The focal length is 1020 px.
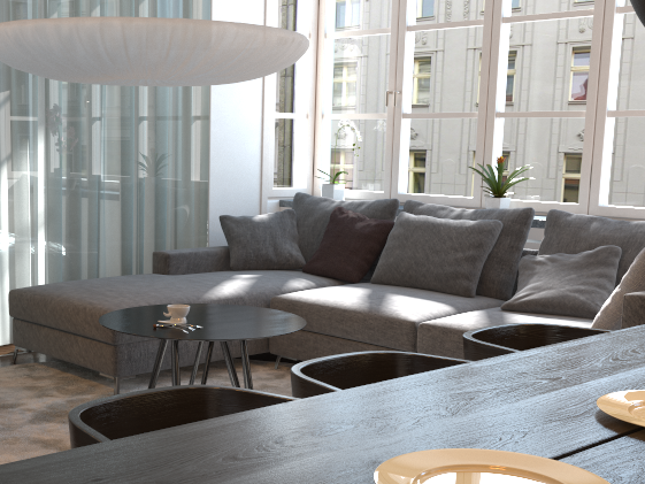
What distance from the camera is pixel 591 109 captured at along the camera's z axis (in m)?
5.72

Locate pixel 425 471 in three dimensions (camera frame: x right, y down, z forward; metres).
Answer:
(0.16, 0.36, 1.60)

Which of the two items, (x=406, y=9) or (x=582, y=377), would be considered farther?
(x=406, y=9)

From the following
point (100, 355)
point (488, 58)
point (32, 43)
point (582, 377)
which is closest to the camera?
point (582, 377)

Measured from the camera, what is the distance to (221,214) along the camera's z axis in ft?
21.5

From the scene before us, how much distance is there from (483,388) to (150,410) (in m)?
0.72

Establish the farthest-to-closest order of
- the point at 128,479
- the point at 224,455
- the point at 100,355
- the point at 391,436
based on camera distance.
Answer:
the point at 100,355, the point at 391,436, the point at 224,455, the point at 128,479

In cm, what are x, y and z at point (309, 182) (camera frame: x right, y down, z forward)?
(-9, -41, 712)

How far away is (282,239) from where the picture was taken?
20.1 ft

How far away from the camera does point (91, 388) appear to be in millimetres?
4784

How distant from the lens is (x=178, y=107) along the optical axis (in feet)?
20.5

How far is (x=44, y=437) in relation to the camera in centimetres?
393

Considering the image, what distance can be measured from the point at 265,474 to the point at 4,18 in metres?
4.36

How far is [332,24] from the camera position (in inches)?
1734

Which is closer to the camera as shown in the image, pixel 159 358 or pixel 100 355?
pixel 159 358

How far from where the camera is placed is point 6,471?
1.52 meters

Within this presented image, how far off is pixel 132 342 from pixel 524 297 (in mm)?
1827

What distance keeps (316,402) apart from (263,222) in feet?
13.8

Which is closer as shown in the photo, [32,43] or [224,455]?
[224,455]

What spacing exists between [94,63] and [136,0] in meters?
2.00

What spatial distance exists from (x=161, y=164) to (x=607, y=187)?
33153 mm

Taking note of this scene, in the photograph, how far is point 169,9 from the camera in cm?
612

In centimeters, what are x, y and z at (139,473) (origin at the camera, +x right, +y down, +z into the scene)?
(-28, 36, 154)
